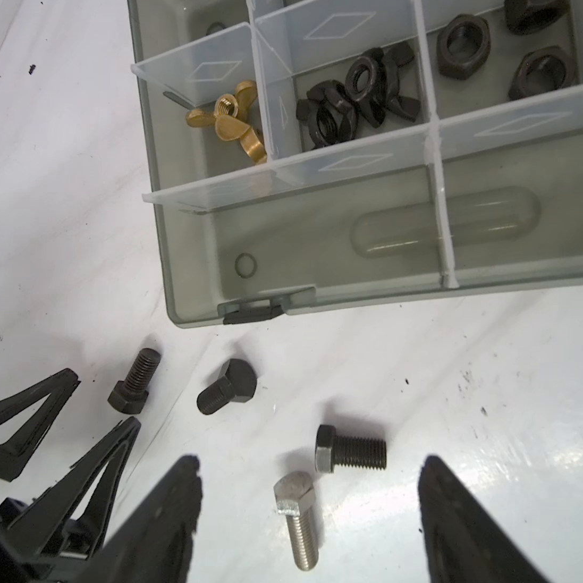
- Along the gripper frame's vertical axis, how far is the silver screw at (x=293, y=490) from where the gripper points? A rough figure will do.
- 12 cm down
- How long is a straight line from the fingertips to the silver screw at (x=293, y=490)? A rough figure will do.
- 14 cm
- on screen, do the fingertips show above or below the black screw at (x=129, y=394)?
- below
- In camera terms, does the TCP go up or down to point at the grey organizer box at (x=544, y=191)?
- up
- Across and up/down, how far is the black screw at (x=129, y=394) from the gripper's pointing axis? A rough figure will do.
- 13 cm left, 9 cm down
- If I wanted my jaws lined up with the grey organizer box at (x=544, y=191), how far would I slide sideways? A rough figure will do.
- 12 cm right
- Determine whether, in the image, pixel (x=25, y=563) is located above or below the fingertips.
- below
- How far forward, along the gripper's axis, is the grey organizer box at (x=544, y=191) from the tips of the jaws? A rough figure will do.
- 12 cm
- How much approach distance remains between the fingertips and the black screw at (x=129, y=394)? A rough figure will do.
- 13 cm
